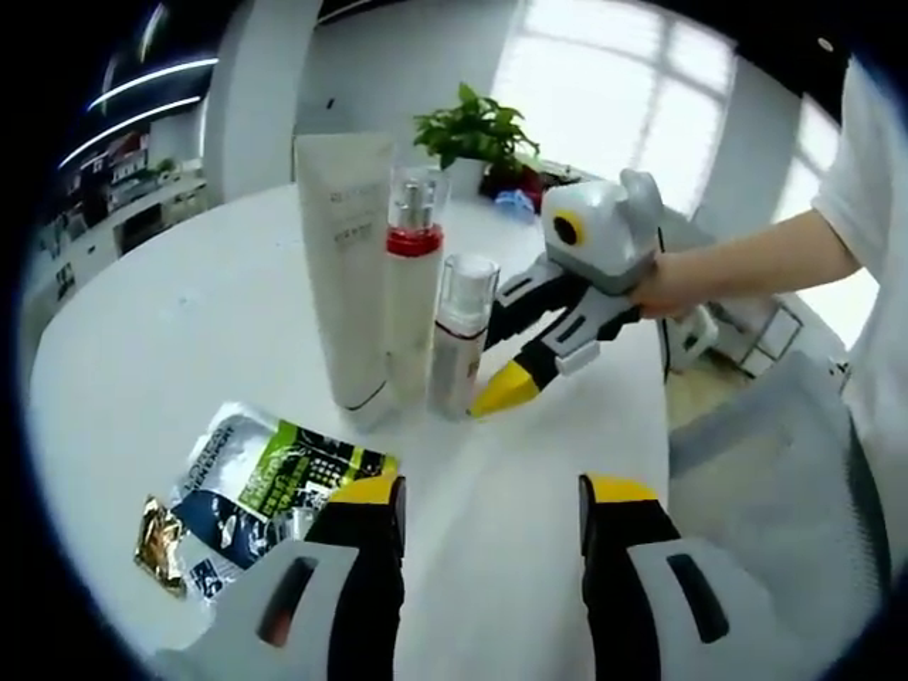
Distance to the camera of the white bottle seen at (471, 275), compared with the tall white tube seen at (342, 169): farther.
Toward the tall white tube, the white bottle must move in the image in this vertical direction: up.
